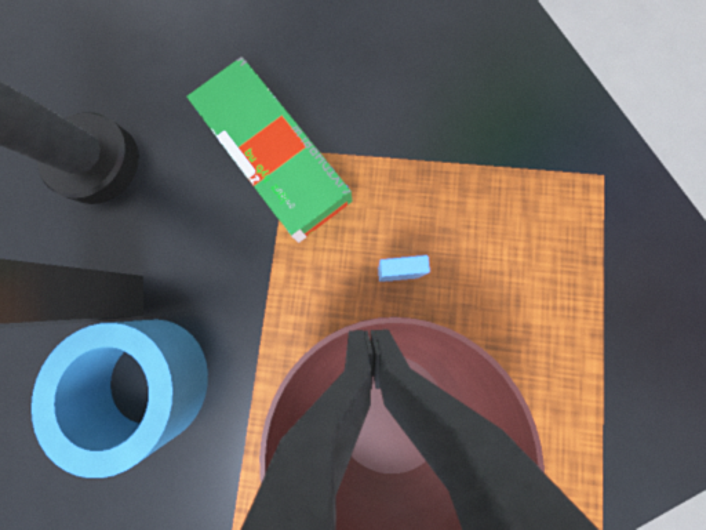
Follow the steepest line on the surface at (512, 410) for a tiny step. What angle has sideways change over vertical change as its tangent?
around 6 degrees
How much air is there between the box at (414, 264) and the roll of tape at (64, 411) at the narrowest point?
around 0.177 m
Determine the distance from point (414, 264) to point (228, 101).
around 0.230 m
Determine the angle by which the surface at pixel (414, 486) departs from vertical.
around 45 degrees
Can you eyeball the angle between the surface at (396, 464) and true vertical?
around 90 degrees
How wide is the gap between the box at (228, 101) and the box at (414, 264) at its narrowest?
around 0.066 m
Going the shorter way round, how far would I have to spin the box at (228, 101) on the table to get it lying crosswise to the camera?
around 53 degrees
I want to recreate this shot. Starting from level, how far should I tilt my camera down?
around 82 degrees
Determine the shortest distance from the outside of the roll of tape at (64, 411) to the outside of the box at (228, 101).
around 0.133 m
